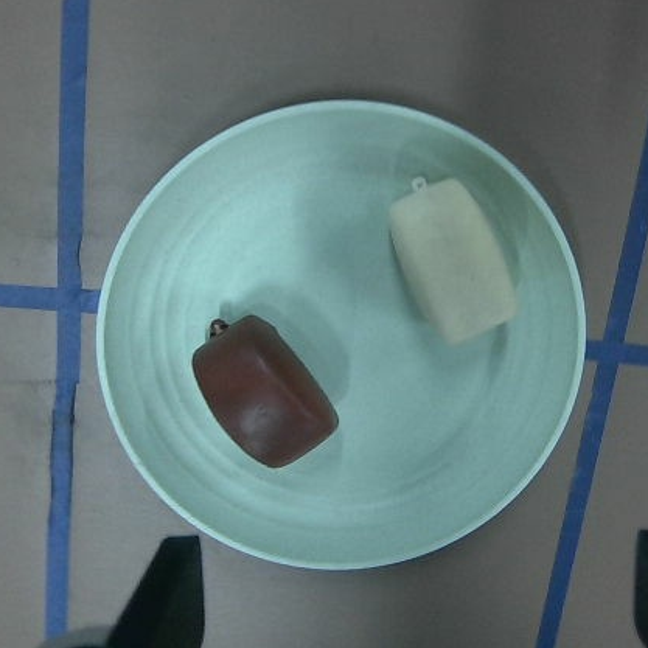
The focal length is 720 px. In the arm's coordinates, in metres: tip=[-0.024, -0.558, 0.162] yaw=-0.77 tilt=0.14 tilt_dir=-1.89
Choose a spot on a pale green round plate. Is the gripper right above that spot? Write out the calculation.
Pale green round plate: at (322, 204)
Going straight down, the gripper lands at: (364, 339)
Gap right in the image ≈ -0.017 m
Gap up in the image ≈ 0.061 m
Image right, in the arm's axes = (cos(yaw), sin(yaw)) = (cos(-0.77), sin(-0.77)) = (0.718, -0.696)
Image up, in the arm's axes = (-sin(yaw), cos(yaw)) = (0.696, 0.718)
Move = gap right * image right + gap up * image up = -0.017 * (0.718, -0.696) + 0.061 * (0.696, 0.718) = (0.030, 0.056) m
Target = tip + move = (-0.024, -0.558) + (0.030, 0.056) = (0.006, -0.502) m
Distance to move = sqrt(0.030^2 + 0.056^2) = 0.064 m
Lined up (within 0.02 m)? 0.064 >= 0.02, so no
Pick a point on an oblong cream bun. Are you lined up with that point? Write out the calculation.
Oblong cream bun: at (452, 260)
Going straight down, the gripper lands at: (364, 339)
Gap right in the image ≈ 0.032 m
Gap up in the image ≈ 0.041 m
Image right, in the arm's axes = (cos(yaw), sin(yaw)) = (cos(-0.77), sin(-0.77)) = (0.718, -0.696)
Image up, in the arm's axes = (-sin(yaw), cos(yaw)) = (0.696, 0.718)
Move = gap right * image right + gap up * image up = 0.032 * (0.718, -0.696) + 0.041 * (0.696, 0.718) = (0.052, 0.007) m
Target = tip + move = (-0.024, -0.558) + (0.052, 0.007) = (0.028, -0.551) m
Distance to move = sqrt(0.052^2 + 0.007^2) = 0.052 m
Lined up (within 0.02 m)? 0.052 >= 0.02, so no
